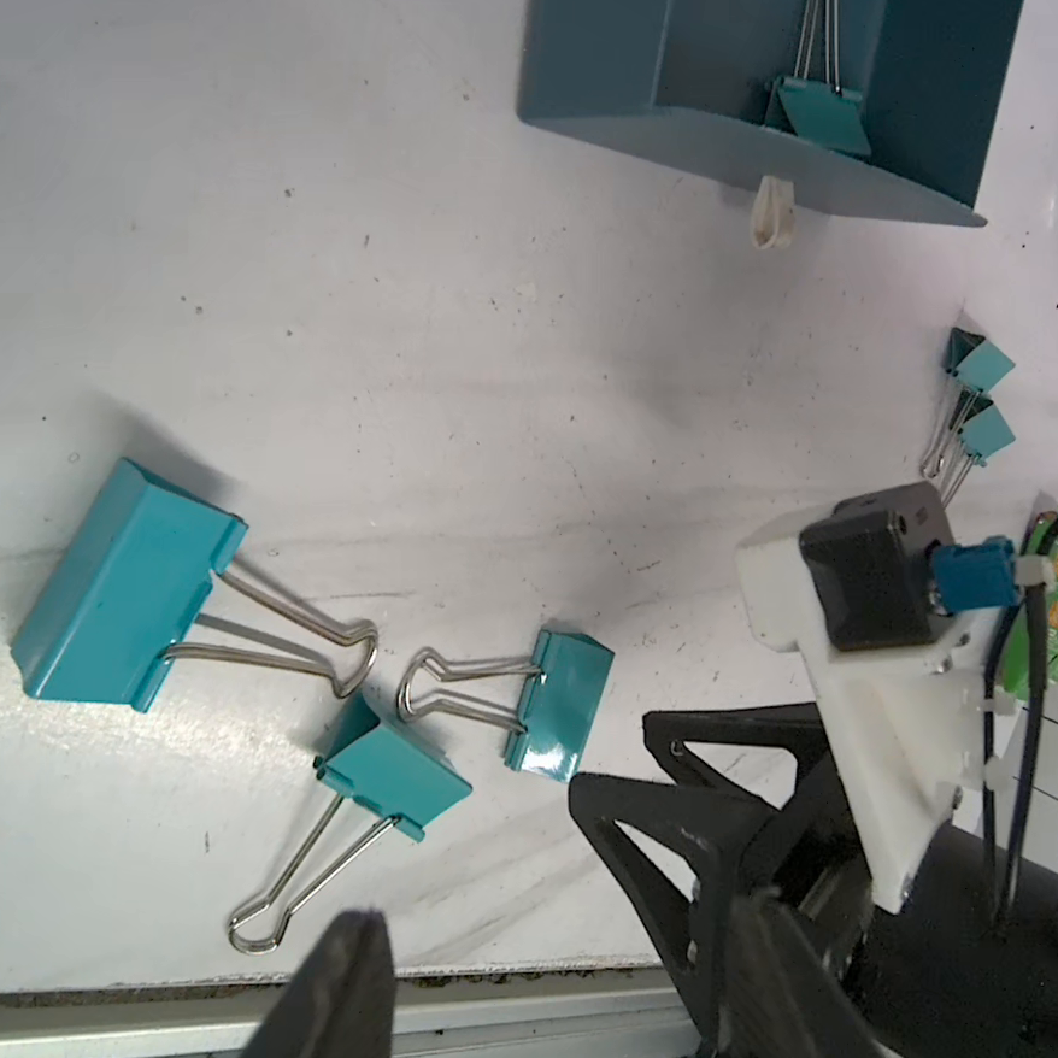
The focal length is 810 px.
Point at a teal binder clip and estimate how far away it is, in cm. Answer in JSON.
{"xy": [381, 769], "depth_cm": 26.0}
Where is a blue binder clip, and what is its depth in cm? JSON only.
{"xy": [565, 669], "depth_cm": 31.0}
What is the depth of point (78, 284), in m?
0.19
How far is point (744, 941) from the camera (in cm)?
8.2
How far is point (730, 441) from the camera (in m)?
0.36
